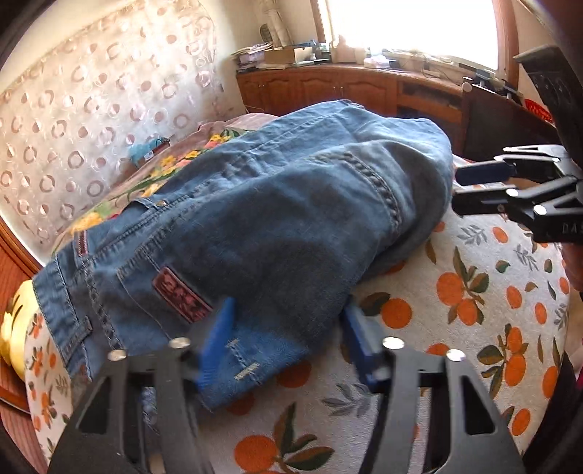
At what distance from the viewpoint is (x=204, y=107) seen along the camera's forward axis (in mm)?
1555

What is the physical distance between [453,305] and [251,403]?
5.67 inches

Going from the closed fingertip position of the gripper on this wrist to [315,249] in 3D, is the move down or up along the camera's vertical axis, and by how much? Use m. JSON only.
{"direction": "up", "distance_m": 0.032}

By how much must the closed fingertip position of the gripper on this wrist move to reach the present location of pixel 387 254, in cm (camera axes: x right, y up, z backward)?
(7.2, 2.8, -1.6)

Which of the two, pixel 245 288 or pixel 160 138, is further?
pixel 160 138

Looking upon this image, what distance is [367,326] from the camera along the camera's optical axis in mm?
83

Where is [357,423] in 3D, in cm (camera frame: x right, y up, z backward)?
(3.9, -9.6, -8.9)

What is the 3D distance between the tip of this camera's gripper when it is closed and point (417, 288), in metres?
0.091

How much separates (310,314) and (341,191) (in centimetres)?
7.1

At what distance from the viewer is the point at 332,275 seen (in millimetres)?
111

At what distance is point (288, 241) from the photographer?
0.394 feet

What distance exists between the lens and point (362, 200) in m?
0.124

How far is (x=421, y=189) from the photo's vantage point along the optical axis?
0.465 feet

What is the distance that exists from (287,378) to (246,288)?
5.8 cm

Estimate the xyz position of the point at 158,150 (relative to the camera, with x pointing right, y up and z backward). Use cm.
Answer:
(-93.8, 69.6, -135.5)

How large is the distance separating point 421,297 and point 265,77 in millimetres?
1883

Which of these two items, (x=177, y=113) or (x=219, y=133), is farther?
(x=177, y=113)

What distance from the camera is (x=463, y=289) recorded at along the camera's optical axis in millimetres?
124

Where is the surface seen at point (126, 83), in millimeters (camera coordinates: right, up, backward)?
(-1181, 1199, -1015)

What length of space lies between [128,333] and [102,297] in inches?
1.31

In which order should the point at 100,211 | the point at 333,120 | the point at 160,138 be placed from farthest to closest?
the point at 160,138
the point at 100,211
the point at 333,120

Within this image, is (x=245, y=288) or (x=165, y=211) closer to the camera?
(x=245, y=288)

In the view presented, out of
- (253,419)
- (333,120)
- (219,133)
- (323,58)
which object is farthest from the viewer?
(323,58)

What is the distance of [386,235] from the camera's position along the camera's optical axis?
123 millimetres

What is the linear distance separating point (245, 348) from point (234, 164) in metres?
0.174

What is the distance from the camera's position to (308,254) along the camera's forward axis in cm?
11.6

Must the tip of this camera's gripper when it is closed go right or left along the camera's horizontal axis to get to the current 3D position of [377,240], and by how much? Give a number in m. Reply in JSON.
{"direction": "right", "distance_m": 0.052}
